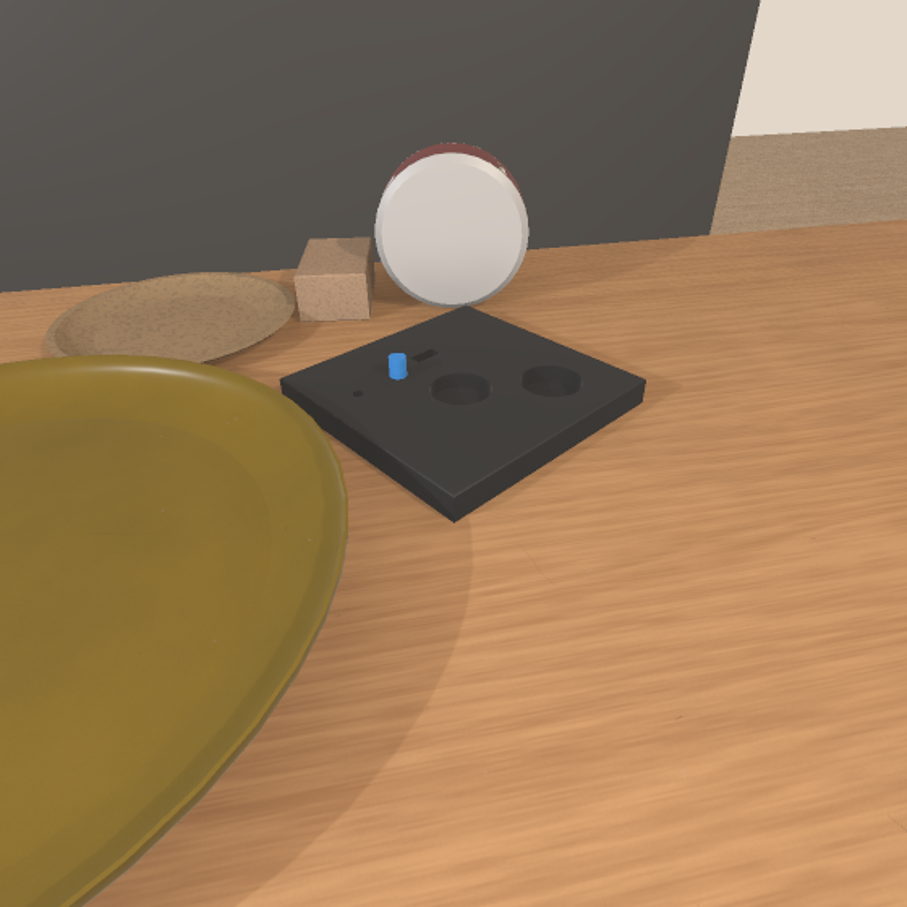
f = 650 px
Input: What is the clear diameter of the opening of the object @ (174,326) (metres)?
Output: 0.121
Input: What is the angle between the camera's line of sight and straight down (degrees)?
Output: 54
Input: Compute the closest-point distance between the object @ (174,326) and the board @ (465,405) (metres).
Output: 0.044
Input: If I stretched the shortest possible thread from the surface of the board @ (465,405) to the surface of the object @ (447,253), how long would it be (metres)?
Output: 0.020
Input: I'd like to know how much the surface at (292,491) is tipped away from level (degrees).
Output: 18
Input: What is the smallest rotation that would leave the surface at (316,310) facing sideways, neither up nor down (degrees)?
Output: 0
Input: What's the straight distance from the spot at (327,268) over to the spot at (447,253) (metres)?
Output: 0.068
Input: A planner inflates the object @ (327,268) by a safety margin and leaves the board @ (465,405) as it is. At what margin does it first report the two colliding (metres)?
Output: 0.043
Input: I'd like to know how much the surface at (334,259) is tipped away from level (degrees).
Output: 0
